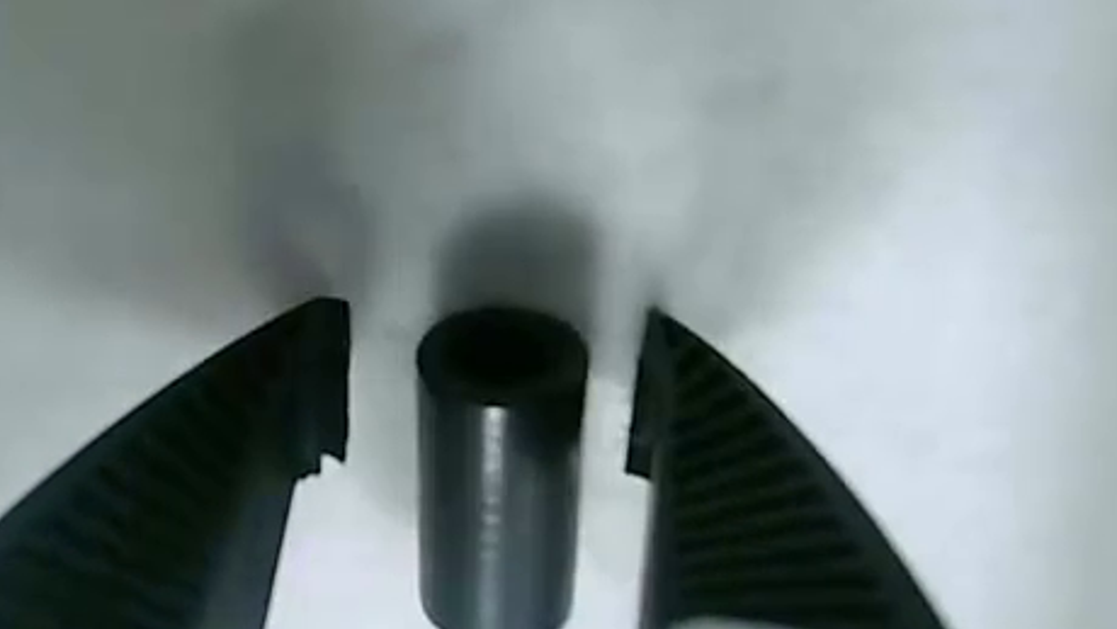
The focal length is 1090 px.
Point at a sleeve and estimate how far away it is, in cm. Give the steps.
Location: (499, 516)
Edges: (421, 479), (579, 479)
Apparent size = 579 - 421 = 158 px
Actual size ≈ 1.9 cm
Depth = focal length * actual size / apparent size = 1090 * 1.9 / 158 = 13.1 cm
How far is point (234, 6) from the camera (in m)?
0.13
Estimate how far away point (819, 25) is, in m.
0.13
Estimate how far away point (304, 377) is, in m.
0.12
